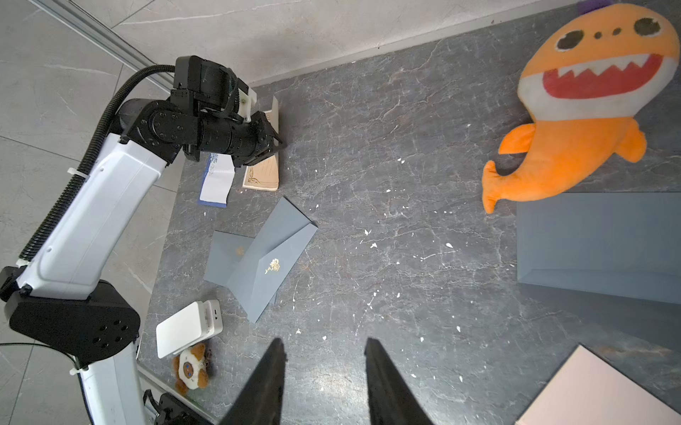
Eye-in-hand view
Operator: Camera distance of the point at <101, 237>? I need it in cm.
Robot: 27.1 centimeters.
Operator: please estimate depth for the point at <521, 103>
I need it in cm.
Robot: 34.6 centimeters.
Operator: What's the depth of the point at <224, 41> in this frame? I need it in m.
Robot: 0.547 meters.
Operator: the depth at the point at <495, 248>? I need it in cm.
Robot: 32.4 centimeters.
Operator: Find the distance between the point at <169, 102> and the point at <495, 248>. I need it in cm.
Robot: 46.4 centimeters.
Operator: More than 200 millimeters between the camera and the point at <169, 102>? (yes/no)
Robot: Yes.
